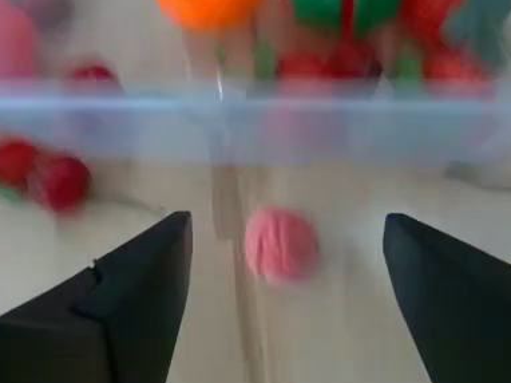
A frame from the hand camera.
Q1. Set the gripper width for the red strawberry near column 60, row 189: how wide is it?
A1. 2.1 cm.

